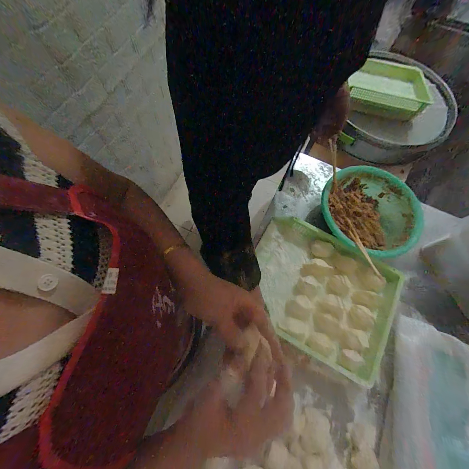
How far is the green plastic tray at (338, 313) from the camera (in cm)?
51.0
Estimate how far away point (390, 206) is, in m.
0.536
